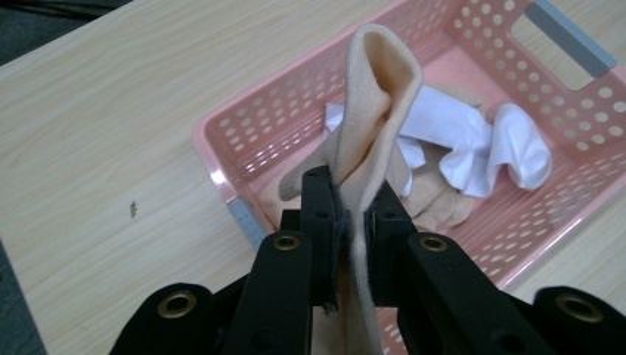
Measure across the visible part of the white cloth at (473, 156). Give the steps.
Physical size: about 7.5 cm
Endpoints: (466, 193), (482, 116)
Apparent size = sqrt((482 - 466)^2 + (193 - 116)^2) = 79 px
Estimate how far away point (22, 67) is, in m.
0.340
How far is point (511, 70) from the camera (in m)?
0.307
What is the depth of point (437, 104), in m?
0.285
